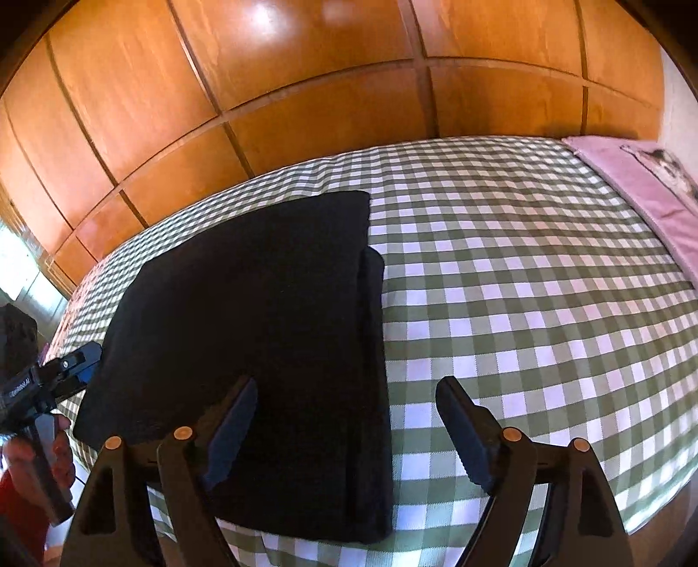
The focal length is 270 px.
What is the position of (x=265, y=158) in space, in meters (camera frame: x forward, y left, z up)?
(0.481, 0.177, 0.297)

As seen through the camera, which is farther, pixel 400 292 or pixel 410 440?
pixel 400 292

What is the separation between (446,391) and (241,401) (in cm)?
8.5

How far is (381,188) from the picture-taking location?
329 millimetres

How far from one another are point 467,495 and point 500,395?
66 millimetres

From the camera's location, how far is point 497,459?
0.201 feet

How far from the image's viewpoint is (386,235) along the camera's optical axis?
26.4 cm

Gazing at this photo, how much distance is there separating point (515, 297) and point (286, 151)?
1.610 ft

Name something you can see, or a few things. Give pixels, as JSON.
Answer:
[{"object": "dark pants", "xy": [262, 314]}]

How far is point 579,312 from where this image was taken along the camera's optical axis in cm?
16.0

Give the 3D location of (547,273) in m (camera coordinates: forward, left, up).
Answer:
(0.193, -0.177, 0.025)

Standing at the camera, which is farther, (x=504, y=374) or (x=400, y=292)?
(x=400, y=292)

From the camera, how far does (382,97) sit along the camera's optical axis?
388 millimetres

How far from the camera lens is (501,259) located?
215 mm

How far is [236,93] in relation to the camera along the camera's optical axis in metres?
0.359

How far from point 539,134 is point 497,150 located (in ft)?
0.757

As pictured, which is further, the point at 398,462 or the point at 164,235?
the point at 164,235

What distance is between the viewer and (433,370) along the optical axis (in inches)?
6.59
